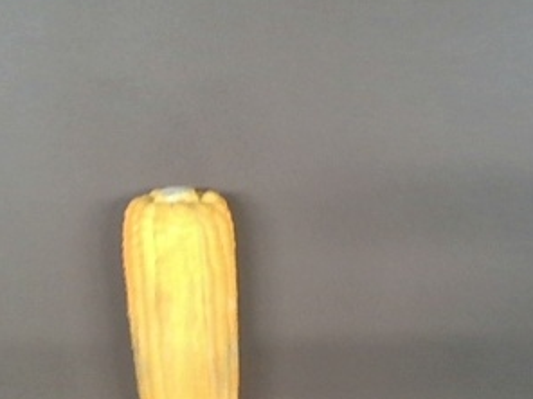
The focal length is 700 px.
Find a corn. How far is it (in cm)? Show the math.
Pixel: (182, 349)
Endpoints: (132, 350), (239, 346)
Size in the image = √((239 - 132)² + (350 - 346)²) = 107 px
Real size ≈ 4.9 cm
Distance from the camera = focal length · real size / size in the image = 700 · 4.9 / 107 = 32.1 cm
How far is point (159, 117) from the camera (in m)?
0.333
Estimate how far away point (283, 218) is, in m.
0.346
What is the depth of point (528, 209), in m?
0.345
